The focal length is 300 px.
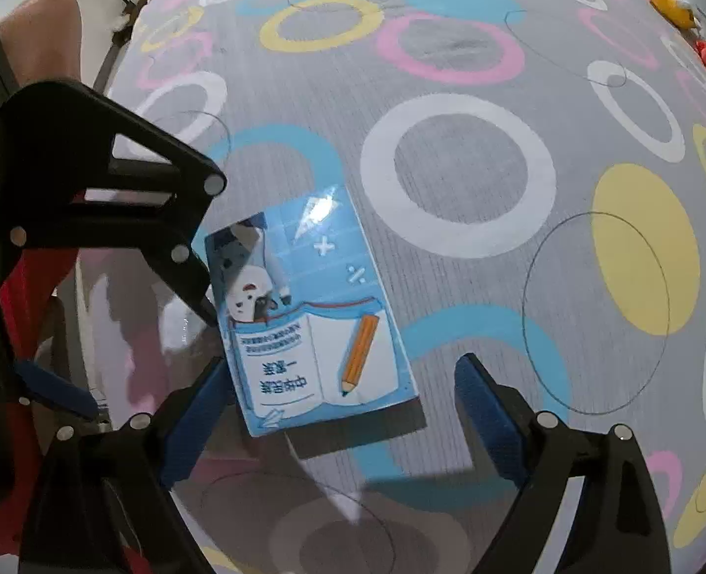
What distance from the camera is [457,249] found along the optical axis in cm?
13.9

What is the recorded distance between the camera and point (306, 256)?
10.9 cm

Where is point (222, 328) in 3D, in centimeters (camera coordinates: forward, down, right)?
(10.8, 1.6, -5.0)

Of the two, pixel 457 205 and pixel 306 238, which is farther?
pixel 457 205

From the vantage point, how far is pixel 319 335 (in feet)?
0.337

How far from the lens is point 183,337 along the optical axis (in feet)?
0.503

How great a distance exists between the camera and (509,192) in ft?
0.453

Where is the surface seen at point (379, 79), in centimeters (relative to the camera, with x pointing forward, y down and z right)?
(16.3, -13.4, 1.8)

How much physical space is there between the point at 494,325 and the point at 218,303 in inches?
4.71

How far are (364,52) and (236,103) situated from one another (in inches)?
3.95

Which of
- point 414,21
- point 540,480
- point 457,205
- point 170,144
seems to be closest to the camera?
point 540,480

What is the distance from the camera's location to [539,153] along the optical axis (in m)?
0.137

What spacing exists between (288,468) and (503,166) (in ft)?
0.642

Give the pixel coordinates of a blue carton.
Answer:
(307,326)

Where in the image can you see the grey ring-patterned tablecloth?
(459, 178)

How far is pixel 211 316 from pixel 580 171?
0.217 m

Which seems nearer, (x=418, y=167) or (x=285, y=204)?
(x=285, y=204)

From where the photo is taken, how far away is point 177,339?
15.4 cm

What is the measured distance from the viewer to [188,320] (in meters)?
0.154
